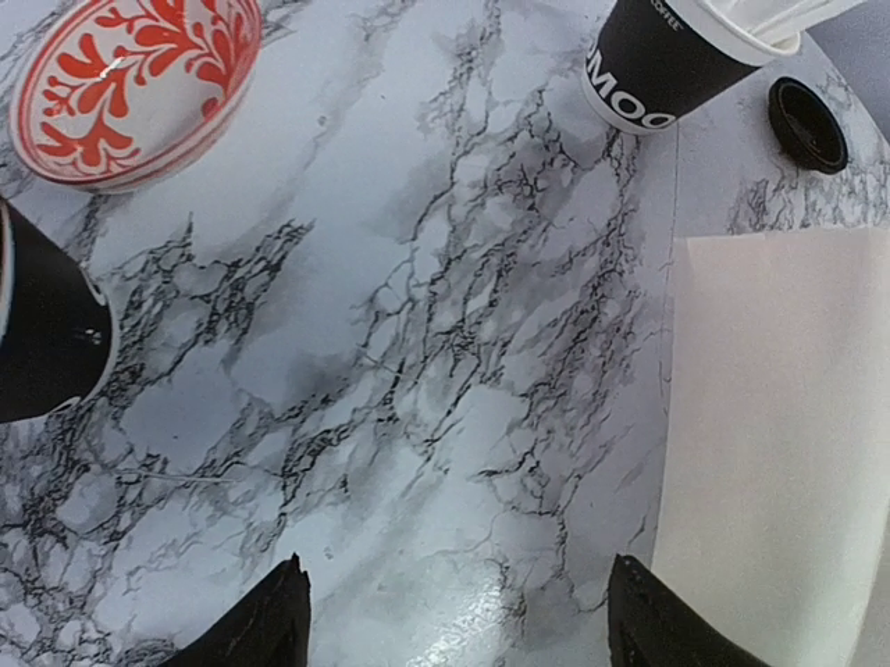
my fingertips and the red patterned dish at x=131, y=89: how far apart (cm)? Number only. 24.9
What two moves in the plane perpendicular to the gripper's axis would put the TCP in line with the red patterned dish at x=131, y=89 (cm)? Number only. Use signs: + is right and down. -15.9, -12.9
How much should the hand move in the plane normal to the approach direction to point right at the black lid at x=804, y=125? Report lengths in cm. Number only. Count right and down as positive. +29.8, -13.3
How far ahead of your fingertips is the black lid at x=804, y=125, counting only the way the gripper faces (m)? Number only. 0.283
